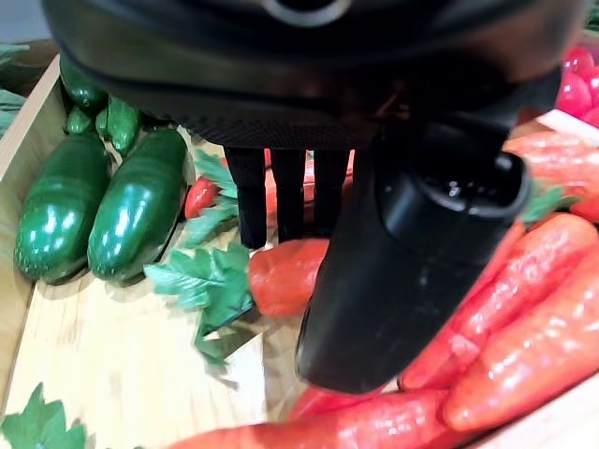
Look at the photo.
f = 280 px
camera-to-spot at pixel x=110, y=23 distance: 4.1 cm
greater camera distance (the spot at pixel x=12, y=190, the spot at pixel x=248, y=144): The spot at pixel x=12, y=190
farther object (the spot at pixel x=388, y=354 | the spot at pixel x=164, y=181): The spot at pixel x=164, y=181
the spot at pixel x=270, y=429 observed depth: 9.7 cm
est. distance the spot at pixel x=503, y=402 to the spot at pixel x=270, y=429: 7.4 cm
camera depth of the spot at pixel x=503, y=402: 8.3 cm
